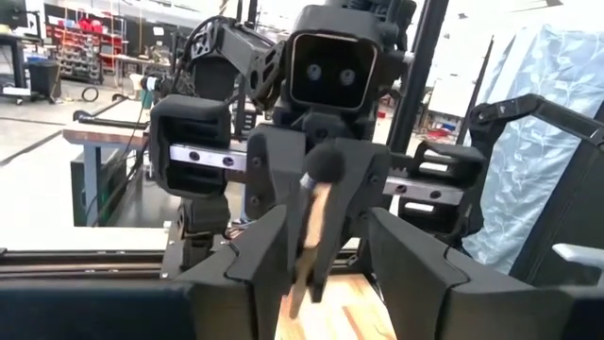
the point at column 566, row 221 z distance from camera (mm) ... 1693
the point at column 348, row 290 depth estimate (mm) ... 637
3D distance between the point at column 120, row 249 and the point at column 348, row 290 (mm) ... 466
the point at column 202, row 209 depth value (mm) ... 546
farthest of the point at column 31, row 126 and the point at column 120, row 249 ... point at column 31, row 126
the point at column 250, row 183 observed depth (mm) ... 168
